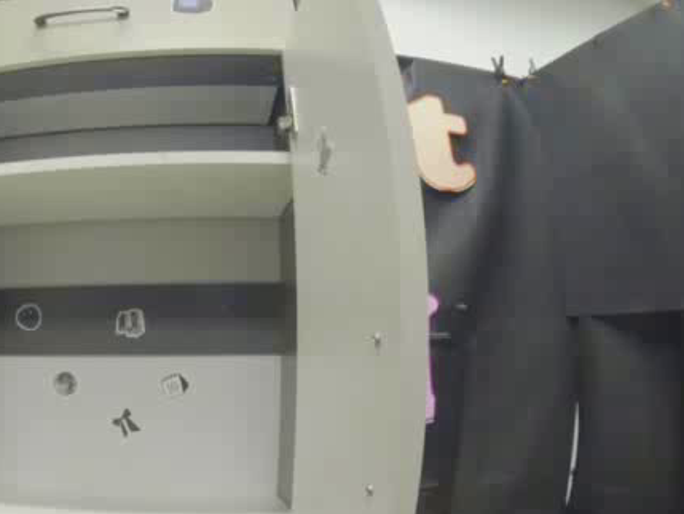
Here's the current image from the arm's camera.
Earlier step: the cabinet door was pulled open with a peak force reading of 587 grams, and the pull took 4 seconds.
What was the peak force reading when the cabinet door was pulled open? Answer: The peak force reading was 587 grams.
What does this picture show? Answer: It shows an open pale cabinet with a shelf and a few small flat items inside, next to black fabric hung up with a letter t on it.
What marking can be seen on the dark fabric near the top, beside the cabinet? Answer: There is a light orange lowercase letter t with a darker orange edge.
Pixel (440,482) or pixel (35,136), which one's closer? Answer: Pixel (35,136), by the look of it.
